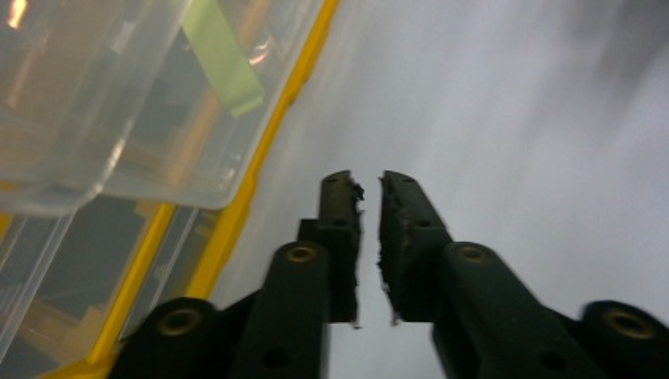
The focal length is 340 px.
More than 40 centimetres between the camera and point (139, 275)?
no

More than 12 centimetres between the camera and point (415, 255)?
no

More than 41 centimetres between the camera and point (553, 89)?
no

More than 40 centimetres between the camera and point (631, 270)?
no

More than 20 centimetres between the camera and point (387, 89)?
yes

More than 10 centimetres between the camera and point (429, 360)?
yes

